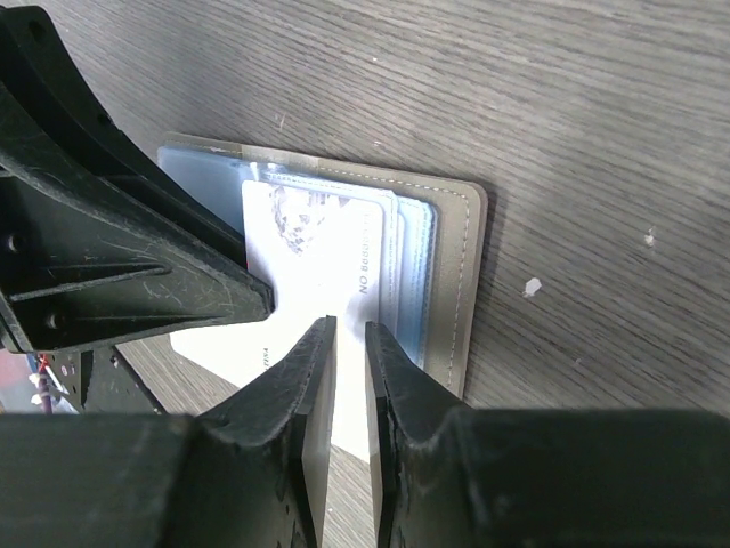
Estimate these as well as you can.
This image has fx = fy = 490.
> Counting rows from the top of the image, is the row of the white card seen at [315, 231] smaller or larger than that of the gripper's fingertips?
The row number is smaller for the white card seen at [315, 231].
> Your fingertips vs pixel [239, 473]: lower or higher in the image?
In the image, the fingertips appear higher than pixel [239, 473].
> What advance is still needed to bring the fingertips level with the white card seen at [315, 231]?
The approach-axis offset between the TCP and the white card seen at [315, 231] is 1.0 inches.
